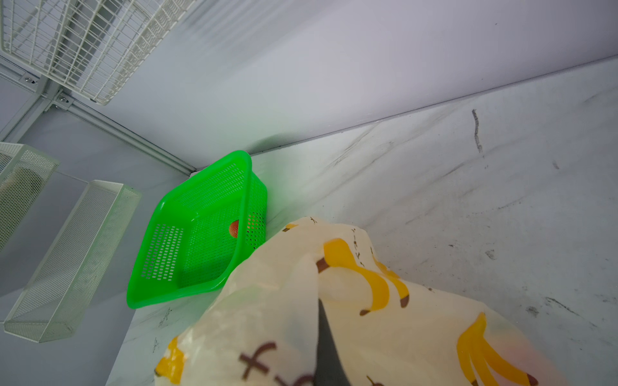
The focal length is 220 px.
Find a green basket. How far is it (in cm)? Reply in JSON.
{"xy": [191, 252], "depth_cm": 57.5}
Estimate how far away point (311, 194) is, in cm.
43.0
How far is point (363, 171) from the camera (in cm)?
38.5
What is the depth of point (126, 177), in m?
0.673
